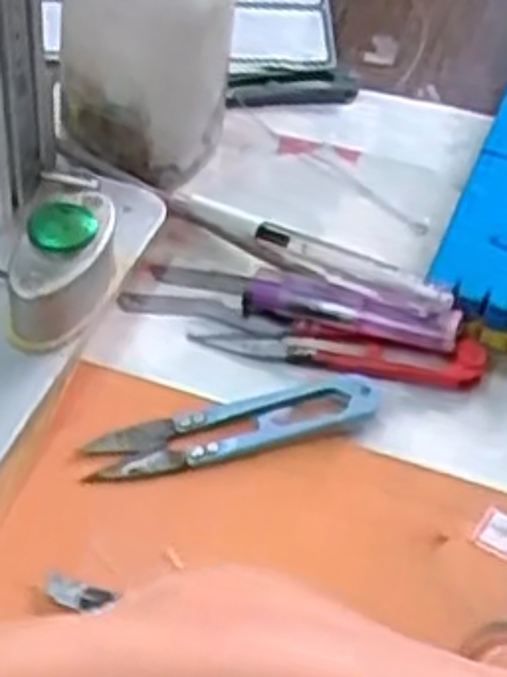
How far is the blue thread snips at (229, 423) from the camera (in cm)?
39.7
